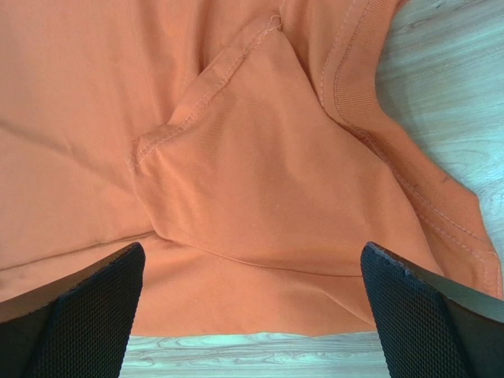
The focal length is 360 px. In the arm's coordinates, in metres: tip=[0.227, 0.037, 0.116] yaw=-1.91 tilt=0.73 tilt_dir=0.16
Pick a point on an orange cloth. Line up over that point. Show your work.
Orange cloth: at (169, 124)
Going straight down, the gripper lands at: (319, 190)
Offset right in the picture ≈ -0.119 m
Offset up in the picture ≈ 0.042 m
Picture right, in the arm's axes = (cos(yaw), sin(yaw)) = (cos(-1.91), sin(-1.91)) = (-0.333, -0.943)
Picture up, in the arm's axes = (-sin(yaw), cos(yaw)) = (0.943, -0.333)
Move = offset right × picture right + offset up × picture up = -0.119 × (-0.333, -0.943) + 0.042 × (0.943, -0.333) = (0.079, 0.098) m
Target = tip + move = (0.227, 0.037) + (0.079, 0.098) = (0.306, 0.135) m
Distance to move = √(0.079² + 0.098²) = 0.126 m
Already lined up (within 0.02 m)? 0.126 ≥ 0.02, so no
